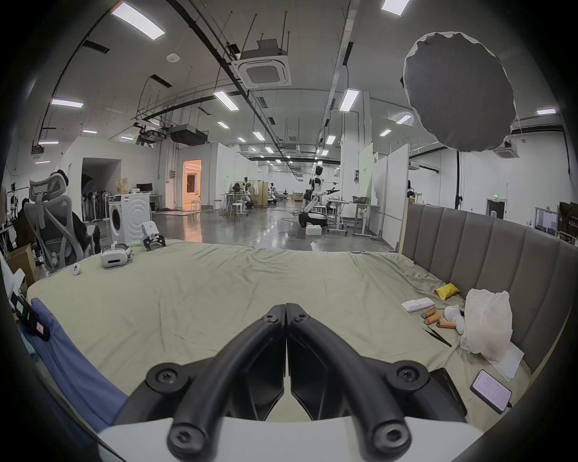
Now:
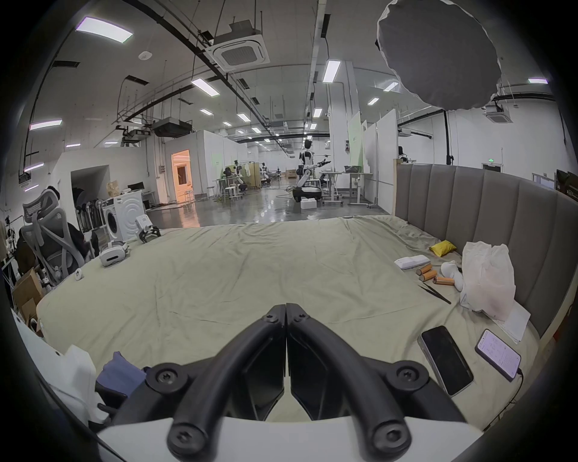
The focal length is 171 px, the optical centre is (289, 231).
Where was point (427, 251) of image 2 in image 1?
[432, 293]
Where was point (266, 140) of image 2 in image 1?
[278, 161]
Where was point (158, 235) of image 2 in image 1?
[163, 244]
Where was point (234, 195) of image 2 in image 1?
[240, 212]
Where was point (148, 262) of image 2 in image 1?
[152, 274]
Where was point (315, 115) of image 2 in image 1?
[328, 142]
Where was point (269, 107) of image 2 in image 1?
[284, 128]
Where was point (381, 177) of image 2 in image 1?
[388, 211]
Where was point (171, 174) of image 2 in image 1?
[181, 181]
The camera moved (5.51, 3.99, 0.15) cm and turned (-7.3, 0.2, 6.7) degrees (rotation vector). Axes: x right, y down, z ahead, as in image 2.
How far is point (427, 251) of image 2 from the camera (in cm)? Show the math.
Match in image 1: (432, 293)
Lens distortion: too large to triangulate
Estimated depth ~ 52.9 cm
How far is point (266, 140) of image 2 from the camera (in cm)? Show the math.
Match in image 1: (278, 161)
Lens distortion: too large to triangulate
Estimated depth ~ 653.6 cm
